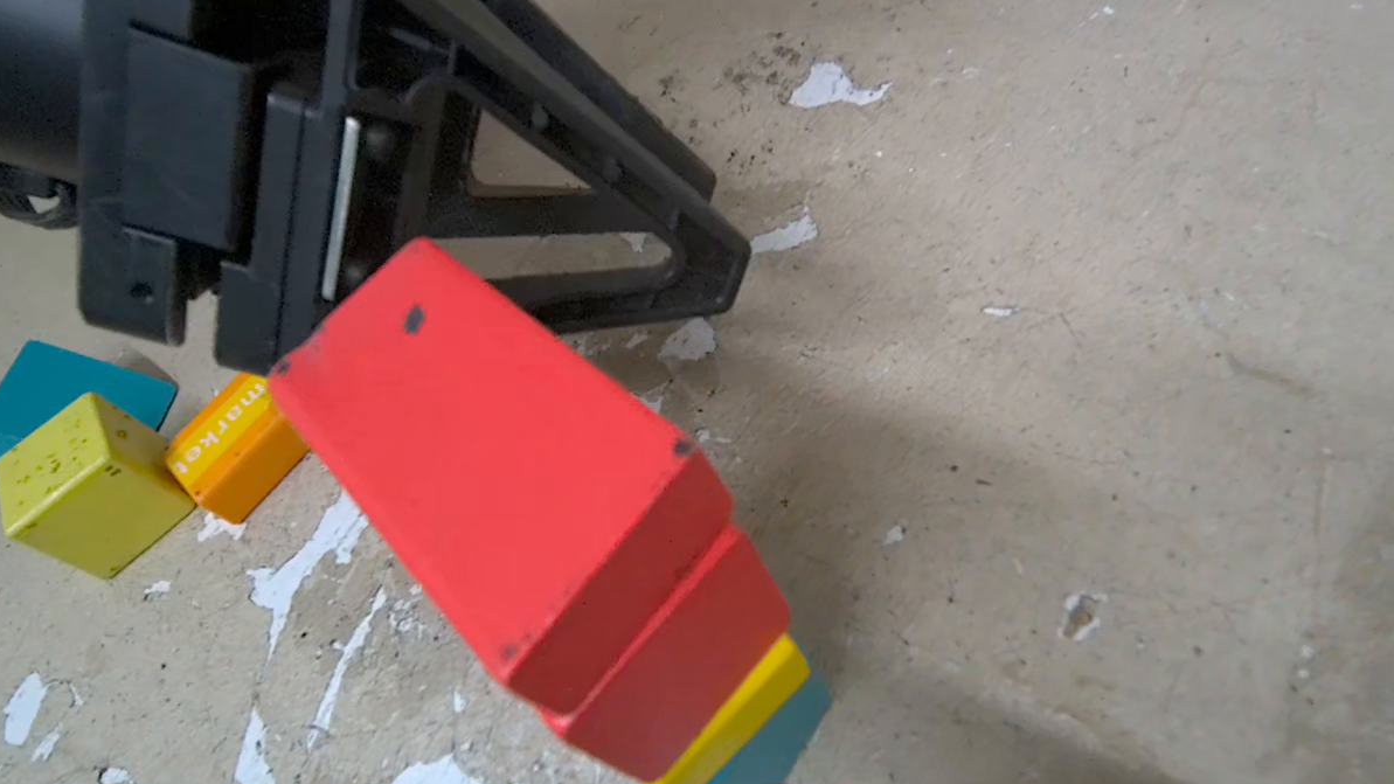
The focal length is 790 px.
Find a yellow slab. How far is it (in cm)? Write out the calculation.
Pixel: (238, 448)
Edges: (202, 411), (274, 488)
Size in pixels = √((274 - 202)² + (488 - 411)²) = 105 px
Physical size ≈ 3.0 cm
Distance from the camera = focal length × physical size / size in pixels = 790 × 3.0 / 105 = 22.6 cm
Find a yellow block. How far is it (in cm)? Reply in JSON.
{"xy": [90, 497], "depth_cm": 20.2}
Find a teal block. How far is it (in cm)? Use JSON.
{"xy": [51, 375], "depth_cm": 23.7}
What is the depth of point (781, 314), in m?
0.207
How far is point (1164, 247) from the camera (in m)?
0.188
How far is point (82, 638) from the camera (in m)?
0.209
